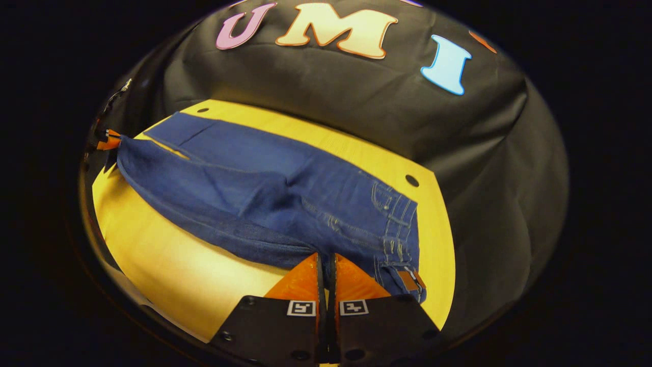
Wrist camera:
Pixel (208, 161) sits thirty-one centimetres from the camera.
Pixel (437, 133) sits forty-six centimetres from the camera.
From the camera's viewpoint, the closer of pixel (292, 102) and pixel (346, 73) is pixel (346, 73).
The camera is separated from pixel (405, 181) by forty-eight centimetres.
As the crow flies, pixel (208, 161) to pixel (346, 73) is forty-nine centimetres.
